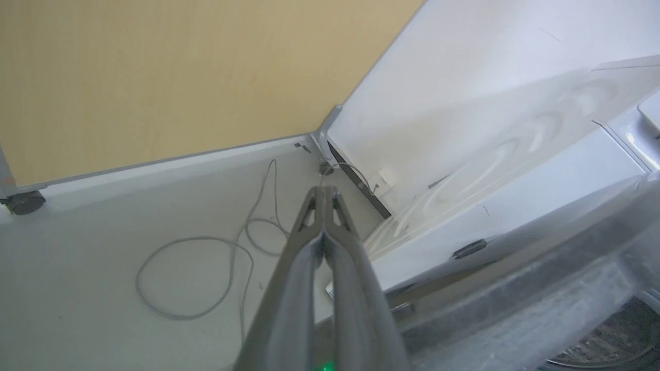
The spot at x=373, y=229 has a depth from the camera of 109 centimeters.
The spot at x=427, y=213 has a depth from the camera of 66 centimeters.
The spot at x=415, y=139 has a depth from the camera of 100 centimeters.
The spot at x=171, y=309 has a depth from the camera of 56 centimeters.
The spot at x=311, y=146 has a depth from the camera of 121 centimeters.
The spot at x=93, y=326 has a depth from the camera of 47 centimeters.
